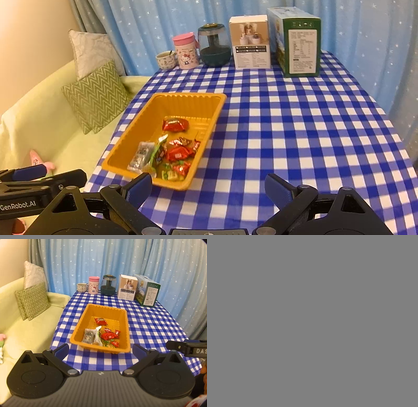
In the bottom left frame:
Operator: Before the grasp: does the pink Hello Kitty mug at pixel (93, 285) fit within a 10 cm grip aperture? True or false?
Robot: true
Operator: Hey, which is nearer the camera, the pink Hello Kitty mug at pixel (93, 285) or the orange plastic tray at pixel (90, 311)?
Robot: orange plastic tray
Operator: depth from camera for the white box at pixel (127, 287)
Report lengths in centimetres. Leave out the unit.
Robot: 69.3
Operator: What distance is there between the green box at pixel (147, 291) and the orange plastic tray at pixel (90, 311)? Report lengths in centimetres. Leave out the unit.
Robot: 43.8
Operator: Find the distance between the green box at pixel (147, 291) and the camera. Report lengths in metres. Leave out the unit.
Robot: 0.616
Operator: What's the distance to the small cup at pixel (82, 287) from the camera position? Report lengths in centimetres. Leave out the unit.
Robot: 75.4
